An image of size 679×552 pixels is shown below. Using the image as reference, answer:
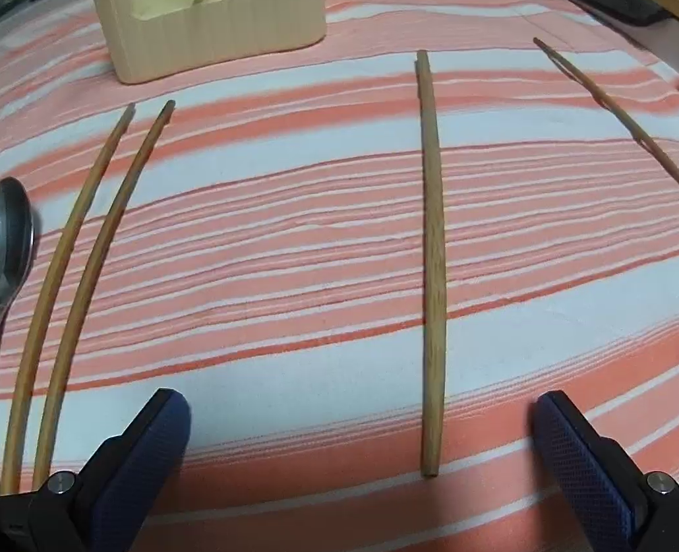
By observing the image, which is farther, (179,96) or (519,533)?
(179,96)

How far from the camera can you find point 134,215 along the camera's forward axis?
0.158 m

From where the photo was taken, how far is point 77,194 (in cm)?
17.0

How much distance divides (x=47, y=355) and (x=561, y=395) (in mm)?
169

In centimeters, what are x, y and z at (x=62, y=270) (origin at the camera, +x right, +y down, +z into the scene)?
(-11.6, -0.3, 14.2)

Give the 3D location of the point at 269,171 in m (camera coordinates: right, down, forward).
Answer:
(-0.030, -0.045, 0.168)

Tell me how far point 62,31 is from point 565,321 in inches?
24.32

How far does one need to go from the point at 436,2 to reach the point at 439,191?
26.9 cm

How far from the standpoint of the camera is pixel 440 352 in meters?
0.117

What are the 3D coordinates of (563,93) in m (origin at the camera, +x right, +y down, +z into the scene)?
(0.138, -0.114, 0.207)

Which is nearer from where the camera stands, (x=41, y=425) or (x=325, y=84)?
(x=41, y=425)

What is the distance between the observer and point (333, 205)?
15.4cm

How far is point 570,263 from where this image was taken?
0.134 metres

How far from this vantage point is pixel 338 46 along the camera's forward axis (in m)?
0.246

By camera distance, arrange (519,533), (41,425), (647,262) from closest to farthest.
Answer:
(519,533) < (41,425) < (647,262)

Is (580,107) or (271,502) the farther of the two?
(580,107)

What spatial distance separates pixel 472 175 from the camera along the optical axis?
0.534ft

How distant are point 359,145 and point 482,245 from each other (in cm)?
7.3

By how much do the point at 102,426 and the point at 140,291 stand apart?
5.1 cm

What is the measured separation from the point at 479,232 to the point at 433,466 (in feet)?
0.282

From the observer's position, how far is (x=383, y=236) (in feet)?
0.474

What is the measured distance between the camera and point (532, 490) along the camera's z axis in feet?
0.298

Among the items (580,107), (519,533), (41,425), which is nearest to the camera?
(519,533)
